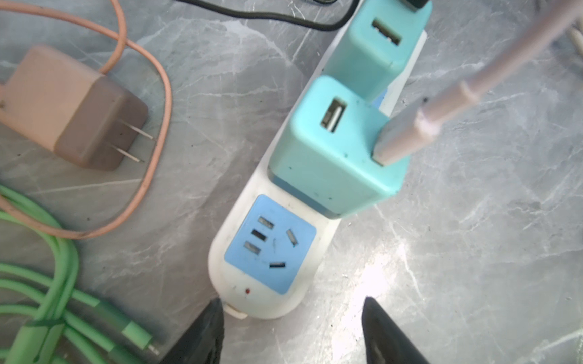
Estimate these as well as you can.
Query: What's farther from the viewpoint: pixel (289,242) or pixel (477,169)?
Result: pixel (477,169)
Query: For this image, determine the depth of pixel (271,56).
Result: 15.7 cm
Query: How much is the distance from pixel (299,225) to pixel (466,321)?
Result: 13.6 cm
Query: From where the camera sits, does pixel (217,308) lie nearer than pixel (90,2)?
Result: yes
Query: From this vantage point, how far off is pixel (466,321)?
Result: 14.9 cm
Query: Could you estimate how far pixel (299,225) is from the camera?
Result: 11.3 cm
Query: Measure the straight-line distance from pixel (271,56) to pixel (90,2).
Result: 11.6 cm
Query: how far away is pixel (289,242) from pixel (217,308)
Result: 4.1 cm
